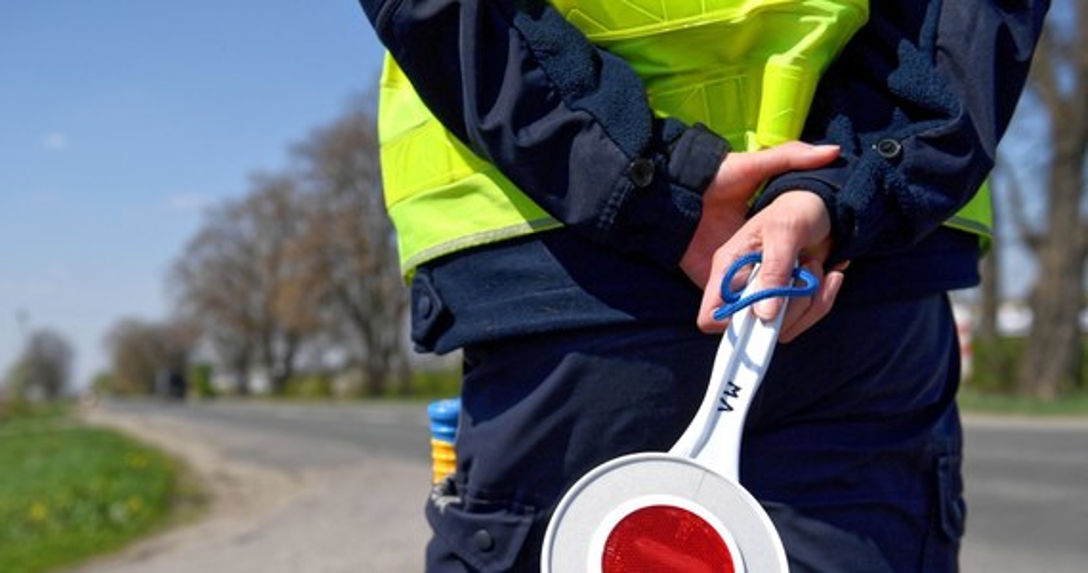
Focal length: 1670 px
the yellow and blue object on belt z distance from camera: 1.26 meters
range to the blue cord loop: 1.19 meters
